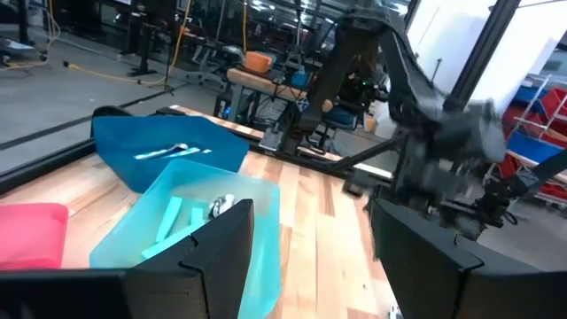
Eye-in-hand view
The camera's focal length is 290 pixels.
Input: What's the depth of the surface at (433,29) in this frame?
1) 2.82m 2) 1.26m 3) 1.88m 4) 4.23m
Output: 4
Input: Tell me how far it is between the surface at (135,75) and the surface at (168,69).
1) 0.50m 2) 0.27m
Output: 1
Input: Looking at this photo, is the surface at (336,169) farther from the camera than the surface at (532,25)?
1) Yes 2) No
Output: 2
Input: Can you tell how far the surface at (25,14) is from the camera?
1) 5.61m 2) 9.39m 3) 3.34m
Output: 3
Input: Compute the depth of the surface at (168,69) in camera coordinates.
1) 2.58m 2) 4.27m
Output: 2
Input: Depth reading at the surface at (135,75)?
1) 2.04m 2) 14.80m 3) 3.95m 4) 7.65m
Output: 3
